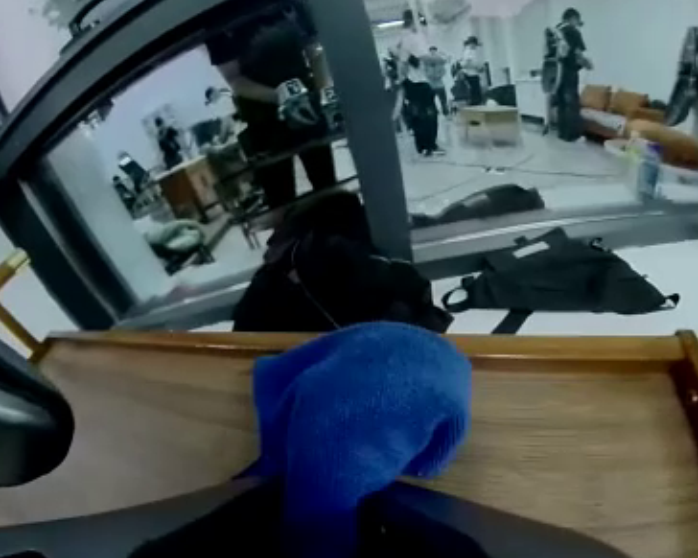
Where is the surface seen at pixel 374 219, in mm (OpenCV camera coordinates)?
(48, -109, 538)

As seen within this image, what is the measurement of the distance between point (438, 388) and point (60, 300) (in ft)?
3.304

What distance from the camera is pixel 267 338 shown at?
159mm

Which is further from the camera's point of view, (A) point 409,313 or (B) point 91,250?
(B) point 91,250

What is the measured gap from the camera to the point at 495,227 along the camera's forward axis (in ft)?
2.303

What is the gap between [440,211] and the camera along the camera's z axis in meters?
0.833

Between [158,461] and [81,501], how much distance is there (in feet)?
0.238

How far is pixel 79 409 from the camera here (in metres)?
0.170

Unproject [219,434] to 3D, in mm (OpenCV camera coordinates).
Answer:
(-67, 80, 127)

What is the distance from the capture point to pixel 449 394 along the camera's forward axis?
8.9cm

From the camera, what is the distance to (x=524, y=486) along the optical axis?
0.260 feet

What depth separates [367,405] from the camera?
81mm

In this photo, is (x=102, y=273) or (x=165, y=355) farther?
(x=102, y=273)

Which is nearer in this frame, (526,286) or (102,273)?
(526,286)

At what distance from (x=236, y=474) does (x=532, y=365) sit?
0.143 m

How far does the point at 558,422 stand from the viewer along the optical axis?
3.68 inches

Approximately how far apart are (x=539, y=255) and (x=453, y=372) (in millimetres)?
552

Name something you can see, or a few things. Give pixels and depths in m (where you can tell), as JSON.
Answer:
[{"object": "blue cloth", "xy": [361, 405], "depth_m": 0.081}, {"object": "wooden table", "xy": [581, 424]}]
